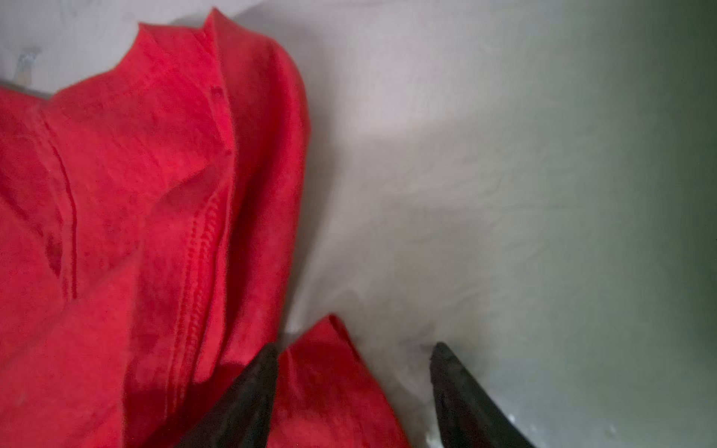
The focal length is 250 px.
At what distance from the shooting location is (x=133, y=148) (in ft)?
0.373

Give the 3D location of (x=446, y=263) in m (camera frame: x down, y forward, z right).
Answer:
(0.015, 0.098, 0.036)

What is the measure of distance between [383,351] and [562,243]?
76 mm

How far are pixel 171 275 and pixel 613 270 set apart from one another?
0.497 ft

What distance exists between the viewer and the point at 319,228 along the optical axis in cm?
11.0

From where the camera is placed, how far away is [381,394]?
0.097 m

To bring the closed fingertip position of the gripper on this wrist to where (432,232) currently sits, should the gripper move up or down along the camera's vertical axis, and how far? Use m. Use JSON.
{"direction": "up", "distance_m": 0.047}

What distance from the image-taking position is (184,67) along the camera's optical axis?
0.109 metres

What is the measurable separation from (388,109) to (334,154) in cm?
2.8

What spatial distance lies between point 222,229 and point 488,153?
4.00 inches

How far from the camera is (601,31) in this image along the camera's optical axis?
3.53 inches

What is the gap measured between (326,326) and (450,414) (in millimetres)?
54

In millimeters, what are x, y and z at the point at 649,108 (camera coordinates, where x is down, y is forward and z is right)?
(-36, 85, 101)

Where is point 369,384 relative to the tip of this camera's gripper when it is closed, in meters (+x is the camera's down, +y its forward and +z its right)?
(0.008, 0.002, 0.007)

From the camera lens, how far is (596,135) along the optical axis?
88 mm

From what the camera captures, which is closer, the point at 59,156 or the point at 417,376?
the point at 417,376

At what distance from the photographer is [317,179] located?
0.111 meters

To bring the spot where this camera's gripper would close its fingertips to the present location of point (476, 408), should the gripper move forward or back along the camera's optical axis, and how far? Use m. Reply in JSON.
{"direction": "back", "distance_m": 0.034}

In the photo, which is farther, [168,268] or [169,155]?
[169,155]

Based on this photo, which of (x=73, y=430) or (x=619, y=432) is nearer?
(x=619, y=432)

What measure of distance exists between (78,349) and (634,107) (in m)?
0.233

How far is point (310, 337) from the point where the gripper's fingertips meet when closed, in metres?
0.021

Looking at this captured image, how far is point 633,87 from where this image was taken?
0.087m

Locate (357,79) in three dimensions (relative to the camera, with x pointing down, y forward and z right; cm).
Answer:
(-5.8, 10.8, 0.1)

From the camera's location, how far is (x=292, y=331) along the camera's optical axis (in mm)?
111
